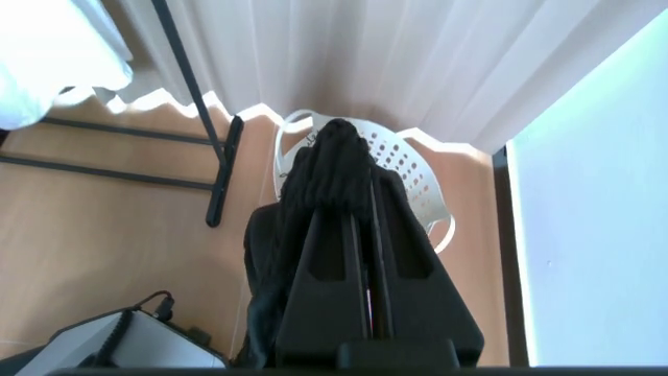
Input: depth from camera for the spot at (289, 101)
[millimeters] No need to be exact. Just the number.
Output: 1122
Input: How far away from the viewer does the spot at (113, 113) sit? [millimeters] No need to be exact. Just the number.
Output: 1205
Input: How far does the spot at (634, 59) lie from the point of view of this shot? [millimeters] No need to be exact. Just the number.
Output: 776
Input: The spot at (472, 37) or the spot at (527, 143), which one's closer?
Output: spot at (472, 37)
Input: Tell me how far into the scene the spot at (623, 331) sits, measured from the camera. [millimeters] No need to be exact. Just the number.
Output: 730
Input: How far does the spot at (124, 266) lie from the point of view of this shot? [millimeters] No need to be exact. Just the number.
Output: 1001
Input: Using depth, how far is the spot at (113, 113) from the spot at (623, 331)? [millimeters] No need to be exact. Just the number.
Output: 1605
